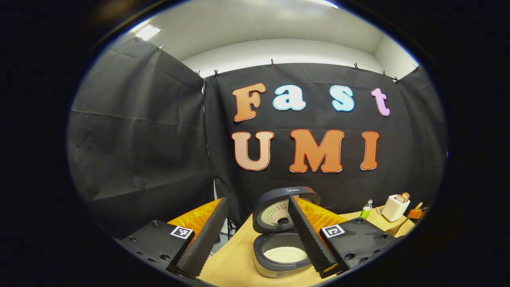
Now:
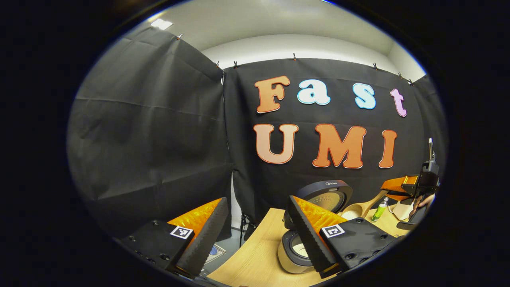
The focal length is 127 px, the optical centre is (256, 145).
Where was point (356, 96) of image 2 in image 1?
[333, 99]
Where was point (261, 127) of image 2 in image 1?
[238, 135]
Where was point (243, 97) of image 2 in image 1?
[222, 106]
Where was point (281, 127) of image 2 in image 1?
[257, 135]
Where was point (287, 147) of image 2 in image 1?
[264, 154]
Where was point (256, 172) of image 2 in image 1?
[237, 178]
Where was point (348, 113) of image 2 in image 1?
[324, 116]
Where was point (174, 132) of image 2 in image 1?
[155, 142]
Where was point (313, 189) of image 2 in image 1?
[271, 196]
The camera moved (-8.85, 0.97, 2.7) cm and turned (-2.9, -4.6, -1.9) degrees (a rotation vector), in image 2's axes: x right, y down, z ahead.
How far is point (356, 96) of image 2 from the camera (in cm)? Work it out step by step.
In image 1: (333, 99)
Lens distortion: too large to triangulate
Depth ≈ 61.3 cm
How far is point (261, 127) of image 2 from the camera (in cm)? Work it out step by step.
In image 1: (238, 135)
Lens distortion: small
Without the rotation = (238, 135) rotated by (2.9, 4.6, 1.9) degrees = (249, 128)
Disparity in x = 249 − 261 = -12 px
Pixels from centre = 249 − 256 = -7 px
Depth = (focal length × move right − pixels from centre × move ahead) ÷ disparity = (127 × (-8.85) − (-7) × 2.7) ÷ (-12) = (-1123.95 − (-18.9)) ÷ (-12) = -1105.05 ÷ (-12) = 92.1 cm
